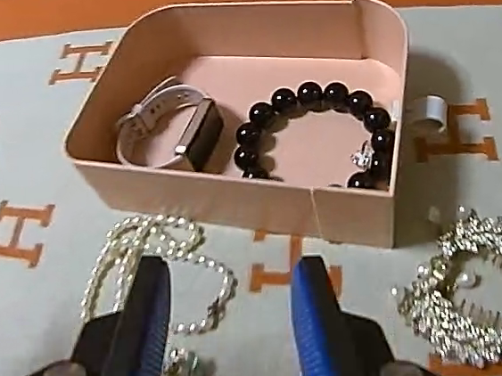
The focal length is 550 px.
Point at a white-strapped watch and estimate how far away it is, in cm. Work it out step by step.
Pixel: (170, 97)
Edge pixels: (120, 117), (221, 129)
Size in the image = √((221 − 120)² + (129 − 117)²) = 102 px
Physical size ≈ 6.2 cm
Distance = focal length × physical size / size in the image = 550 × 6.2 / 102 = 33.4 cm
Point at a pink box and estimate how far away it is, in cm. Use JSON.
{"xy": [234, 53], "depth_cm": 36.2}
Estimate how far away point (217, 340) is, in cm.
24.6
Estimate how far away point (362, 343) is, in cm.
9.1
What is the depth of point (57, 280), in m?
0.289
